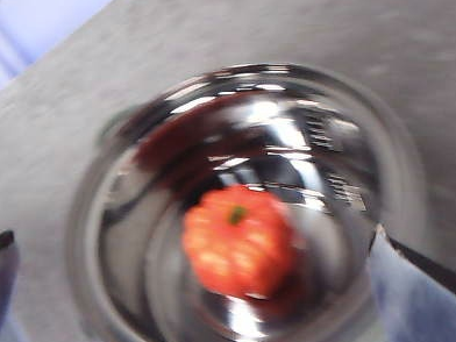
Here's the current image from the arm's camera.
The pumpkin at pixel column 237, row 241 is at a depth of 0.350 m.
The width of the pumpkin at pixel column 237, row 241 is 0.074 m.
